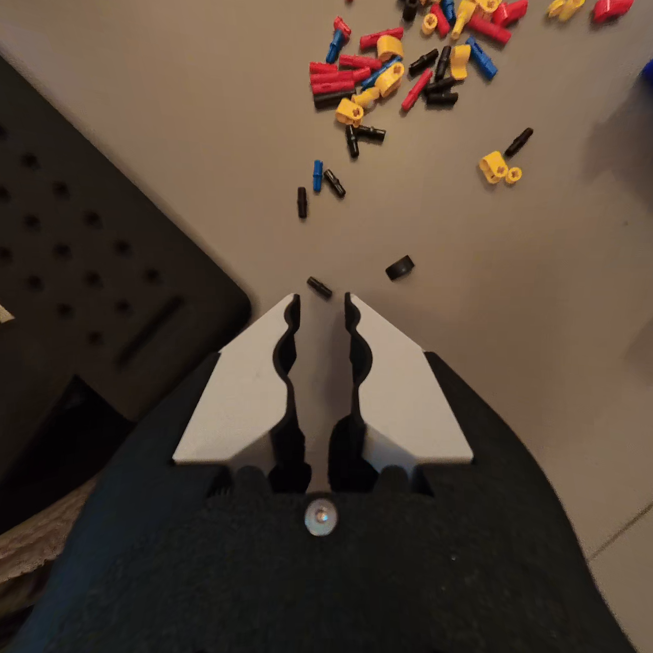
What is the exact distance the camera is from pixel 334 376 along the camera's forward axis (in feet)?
0.559

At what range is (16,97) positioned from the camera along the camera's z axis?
0.147m

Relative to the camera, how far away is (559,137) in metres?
0.158

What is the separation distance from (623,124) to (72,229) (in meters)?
0.309

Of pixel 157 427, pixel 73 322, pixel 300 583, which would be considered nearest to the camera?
pixel 300 583

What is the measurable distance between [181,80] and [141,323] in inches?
5.59

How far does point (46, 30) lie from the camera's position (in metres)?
0.159

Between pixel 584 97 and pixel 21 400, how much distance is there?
40.4 centimetres

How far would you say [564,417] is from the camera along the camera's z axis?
0.552 feet

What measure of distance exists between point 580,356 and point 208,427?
20.5 centimetres

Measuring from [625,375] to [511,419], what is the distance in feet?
0.235

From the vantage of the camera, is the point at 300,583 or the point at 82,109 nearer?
the point at 300,583

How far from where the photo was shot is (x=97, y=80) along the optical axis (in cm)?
16.0

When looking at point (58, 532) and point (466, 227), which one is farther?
point (58, 532)

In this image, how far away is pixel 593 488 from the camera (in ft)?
0.559

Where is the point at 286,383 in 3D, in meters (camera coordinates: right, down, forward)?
(-0.012, 0.017, 0.085)

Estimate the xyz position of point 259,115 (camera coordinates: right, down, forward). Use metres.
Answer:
(-0.039, -0.123, 0.160)

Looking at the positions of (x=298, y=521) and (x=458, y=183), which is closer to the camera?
(x=298, y=521)

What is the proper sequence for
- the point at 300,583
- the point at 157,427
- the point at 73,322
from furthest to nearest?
the point at 73,322, the point at 157,427, the point at 300,583

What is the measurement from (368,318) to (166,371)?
0.117m

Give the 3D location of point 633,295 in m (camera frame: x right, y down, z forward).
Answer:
(0.180, -0.018, 0.162)

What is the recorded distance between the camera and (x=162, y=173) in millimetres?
164

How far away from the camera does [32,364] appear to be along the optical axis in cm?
19.5
